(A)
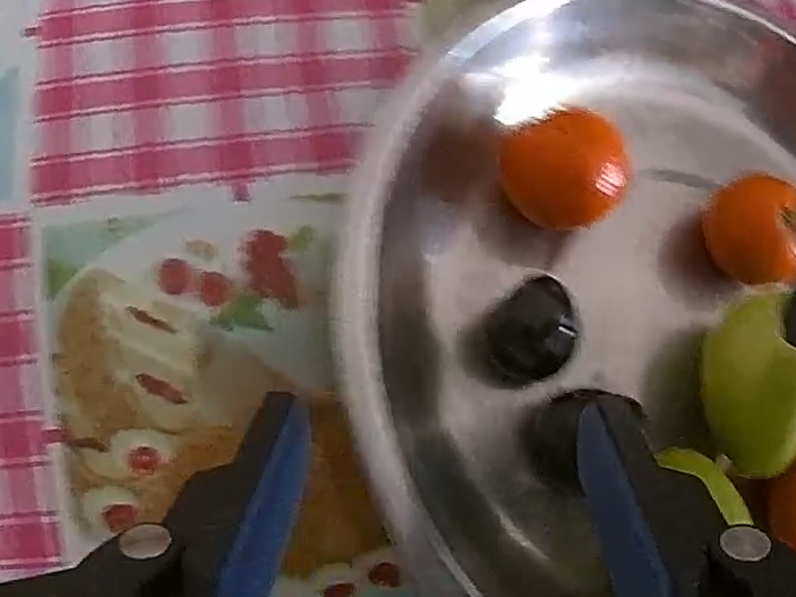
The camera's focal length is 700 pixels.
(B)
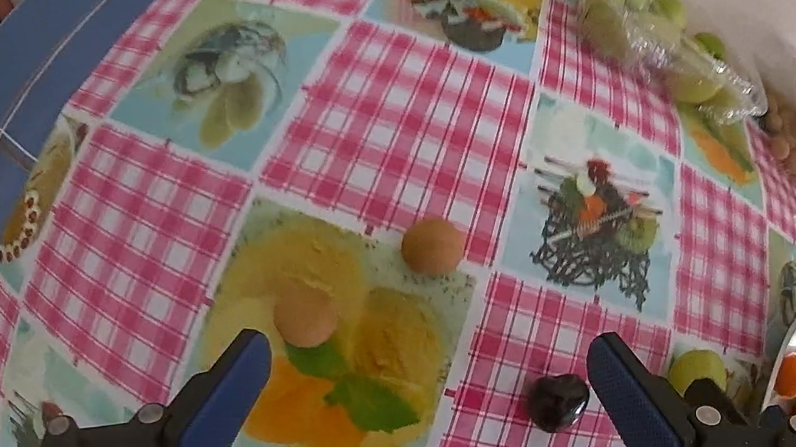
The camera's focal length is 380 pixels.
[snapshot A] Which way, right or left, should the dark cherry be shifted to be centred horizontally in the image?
left

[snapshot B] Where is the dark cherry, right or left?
right

